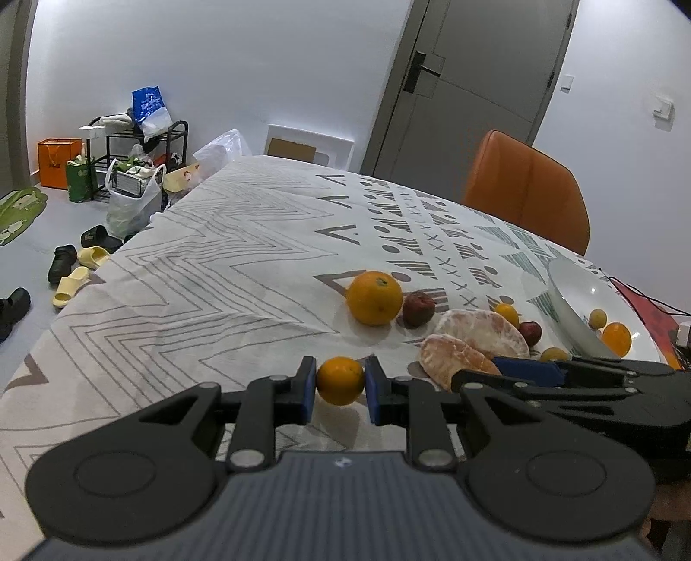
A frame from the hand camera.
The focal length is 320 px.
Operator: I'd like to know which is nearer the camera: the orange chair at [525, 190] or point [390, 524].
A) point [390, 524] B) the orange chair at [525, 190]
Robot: A) point [390, 524]
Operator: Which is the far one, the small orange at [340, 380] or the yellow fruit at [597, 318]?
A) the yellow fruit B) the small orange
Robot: A) the yellow fruit
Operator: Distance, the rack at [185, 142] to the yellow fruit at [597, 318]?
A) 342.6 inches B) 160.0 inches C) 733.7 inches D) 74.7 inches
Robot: D) 74.7 inches
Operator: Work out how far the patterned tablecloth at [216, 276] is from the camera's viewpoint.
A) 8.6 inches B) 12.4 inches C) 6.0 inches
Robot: A) 8.6 inches
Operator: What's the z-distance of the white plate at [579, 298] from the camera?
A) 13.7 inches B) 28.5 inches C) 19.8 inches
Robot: A) 13.7 inches
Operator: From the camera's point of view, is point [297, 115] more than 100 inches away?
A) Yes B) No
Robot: B) No
